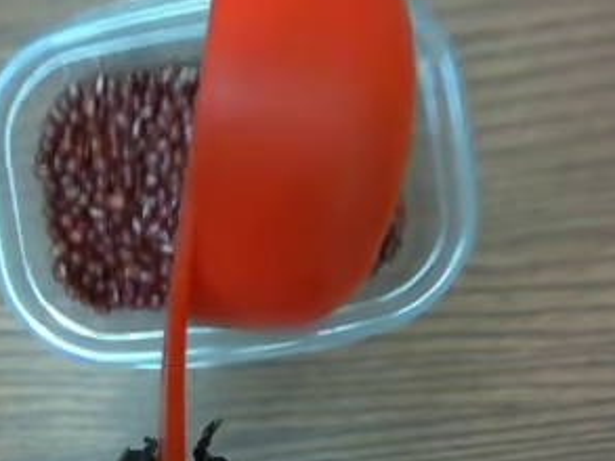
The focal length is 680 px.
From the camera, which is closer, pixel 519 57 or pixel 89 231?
pixel 89 231

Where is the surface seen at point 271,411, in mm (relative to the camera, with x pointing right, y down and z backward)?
(-16, 79, -297)

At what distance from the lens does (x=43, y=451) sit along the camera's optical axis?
11.33 inches

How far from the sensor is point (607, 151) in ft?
1.001

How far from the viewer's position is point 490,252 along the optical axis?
30.3cm

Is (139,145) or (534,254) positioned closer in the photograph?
(139,145)

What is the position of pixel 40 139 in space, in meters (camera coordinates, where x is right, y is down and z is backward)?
(-0.097, -0.034, -0.237)

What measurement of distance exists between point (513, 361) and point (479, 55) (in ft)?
0.425

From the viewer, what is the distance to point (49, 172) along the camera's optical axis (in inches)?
9.42

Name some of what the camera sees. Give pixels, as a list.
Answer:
- orange-red plastic scoop (303,139)

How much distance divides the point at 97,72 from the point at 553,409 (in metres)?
0.235

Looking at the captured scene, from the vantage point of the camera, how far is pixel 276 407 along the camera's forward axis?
0.975 ft

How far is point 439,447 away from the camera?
30.6cm

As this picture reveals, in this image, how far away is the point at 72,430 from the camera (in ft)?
0.946

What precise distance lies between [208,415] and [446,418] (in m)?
0.102

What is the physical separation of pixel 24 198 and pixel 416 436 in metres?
0.193

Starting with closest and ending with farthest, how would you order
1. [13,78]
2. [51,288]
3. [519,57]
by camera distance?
[13,78] < [51,288] < [519,57]

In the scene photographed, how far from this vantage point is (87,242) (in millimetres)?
241
